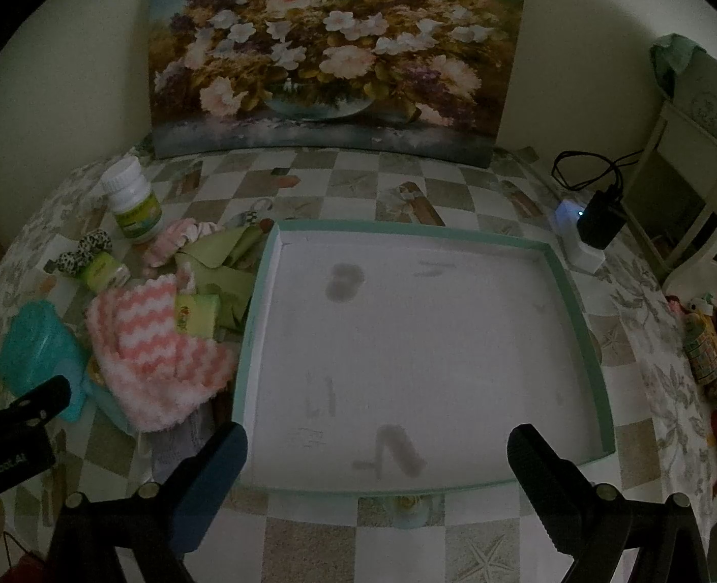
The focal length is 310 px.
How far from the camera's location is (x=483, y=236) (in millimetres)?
309

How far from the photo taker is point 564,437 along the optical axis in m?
0.199

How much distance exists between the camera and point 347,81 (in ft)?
1.296

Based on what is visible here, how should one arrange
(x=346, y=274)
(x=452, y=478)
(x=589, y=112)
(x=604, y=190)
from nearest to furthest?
(x=452, y=478)
(x=346, y=274)
(x=589, y=112)
(x=604, y=190)

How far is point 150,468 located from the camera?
0.175 m

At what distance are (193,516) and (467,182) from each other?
0.466 metres

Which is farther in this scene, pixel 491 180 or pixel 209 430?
pixel 491 180

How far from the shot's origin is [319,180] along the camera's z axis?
1.296ft

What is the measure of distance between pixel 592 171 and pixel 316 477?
2.281 ft

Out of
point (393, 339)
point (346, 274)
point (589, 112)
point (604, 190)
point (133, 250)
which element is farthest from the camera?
point (604, 190)

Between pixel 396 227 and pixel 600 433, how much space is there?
0.903ft

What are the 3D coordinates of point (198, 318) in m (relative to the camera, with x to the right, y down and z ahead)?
(-0.131, 0.018, 0.230)

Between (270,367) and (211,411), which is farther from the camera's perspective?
(270,367)

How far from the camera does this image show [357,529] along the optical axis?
16.4 cm

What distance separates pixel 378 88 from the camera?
1.313ft

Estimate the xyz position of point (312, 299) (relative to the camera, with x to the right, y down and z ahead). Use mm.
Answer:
(-41, 7, 274)

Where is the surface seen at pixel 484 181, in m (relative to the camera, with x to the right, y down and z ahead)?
(0.187, -0.171, 0.427)

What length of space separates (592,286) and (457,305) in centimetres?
21.1

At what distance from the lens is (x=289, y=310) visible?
0.874 ft

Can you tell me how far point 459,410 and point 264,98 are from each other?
501 mm

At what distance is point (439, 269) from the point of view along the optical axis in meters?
0.304

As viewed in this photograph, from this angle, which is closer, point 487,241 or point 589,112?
point 487,241

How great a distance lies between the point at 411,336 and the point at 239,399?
0.145 meters
